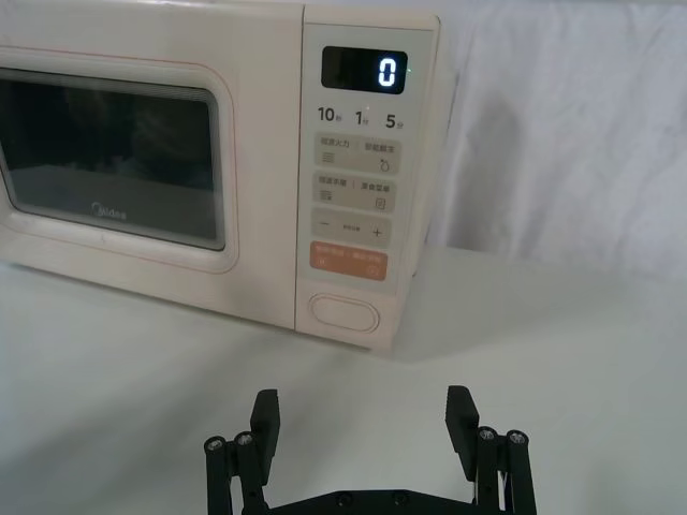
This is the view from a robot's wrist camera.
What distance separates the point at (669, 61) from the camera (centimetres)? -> 50.5
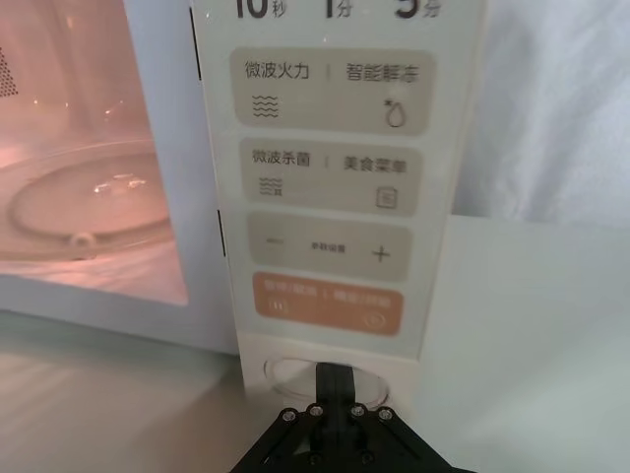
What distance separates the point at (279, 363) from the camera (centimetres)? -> 17.7
